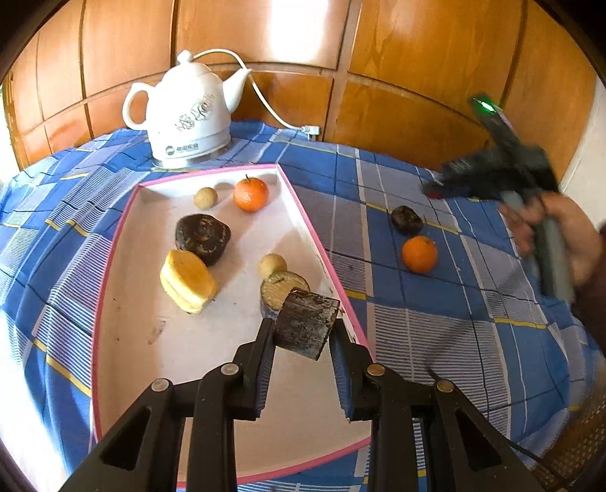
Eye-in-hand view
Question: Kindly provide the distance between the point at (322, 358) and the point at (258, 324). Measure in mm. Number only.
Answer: 53

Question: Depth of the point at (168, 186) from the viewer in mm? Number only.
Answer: 244

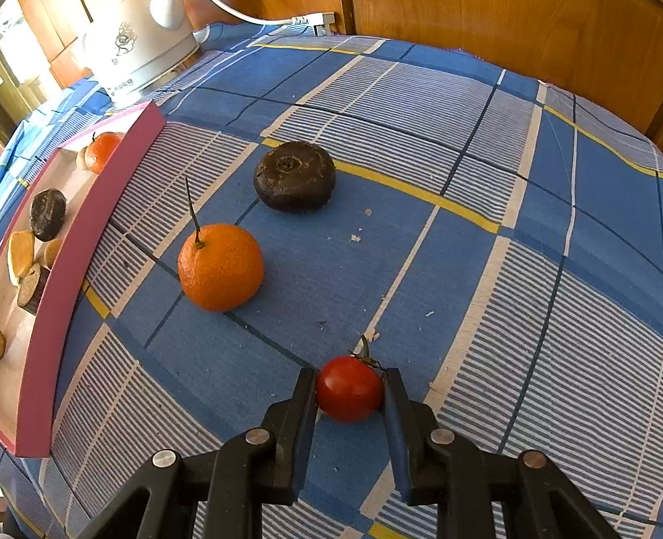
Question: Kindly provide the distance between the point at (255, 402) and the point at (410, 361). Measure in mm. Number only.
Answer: 70

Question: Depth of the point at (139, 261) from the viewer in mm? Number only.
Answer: 169

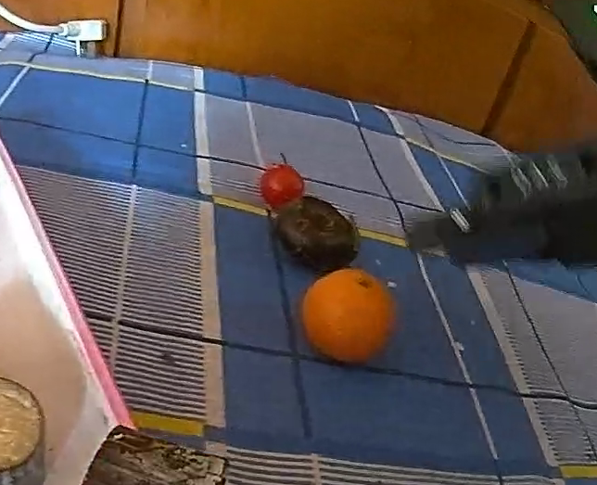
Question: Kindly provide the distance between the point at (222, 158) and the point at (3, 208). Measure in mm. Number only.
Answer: 152

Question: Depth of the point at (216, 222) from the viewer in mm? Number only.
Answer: 301

